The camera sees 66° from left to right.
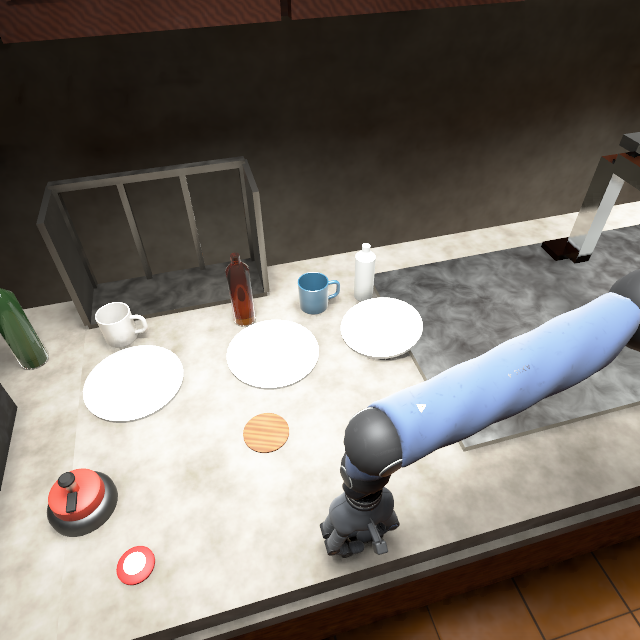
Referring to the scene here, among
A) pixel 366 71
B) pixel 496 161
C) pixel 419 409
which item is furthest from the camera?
pixel 496 161

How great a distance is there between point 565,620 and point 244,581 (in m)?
1.290

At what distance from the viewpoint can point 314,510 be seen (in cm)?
98.5

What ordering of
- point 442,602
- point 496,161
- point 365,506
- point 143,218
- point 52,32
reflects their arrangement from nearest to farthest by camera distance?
point 365,506
point 52,32
point 442,602
point 143,218
point 496,161

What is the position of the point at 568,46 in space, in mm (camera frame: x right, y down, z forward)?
(1068, -1175, 2125)

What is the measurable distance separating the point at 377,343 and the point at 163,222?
51.53 inches

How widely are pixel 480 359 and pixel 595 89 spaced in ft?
7.405

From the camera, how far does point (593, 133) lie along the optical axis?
2.470 meters

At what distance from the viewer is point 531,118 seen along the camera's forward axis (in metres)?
2.315

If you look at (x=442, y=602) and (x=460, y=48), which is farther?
(x=460, y=48)

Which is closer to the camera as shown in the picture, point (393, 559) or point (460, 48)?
point (393, 559)

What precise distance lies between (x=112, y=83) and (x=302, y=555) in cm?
167.8

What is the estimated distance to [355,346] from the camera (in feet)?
4.228

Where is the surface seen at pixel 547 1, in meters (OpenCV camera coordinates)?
(0.908, -1.271, 1.973)

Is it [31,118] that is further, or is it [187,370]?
[31,118]

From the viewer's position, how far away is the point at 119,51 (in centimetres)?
169.4

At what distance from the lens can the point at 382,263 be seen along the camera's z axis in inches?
61.68

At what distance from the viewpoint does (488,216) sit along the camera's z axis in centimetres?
264.9

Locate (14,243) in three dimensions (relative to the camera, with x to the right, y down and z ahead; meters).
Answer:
(-1.263, -0.316, 2.045)

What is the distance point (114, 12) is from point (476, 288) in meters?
1.211

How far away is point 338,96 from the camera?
200.1 centimetres

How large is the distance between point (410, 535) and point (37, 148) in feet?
6.010

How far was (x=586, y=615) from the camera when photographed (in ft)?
5.330
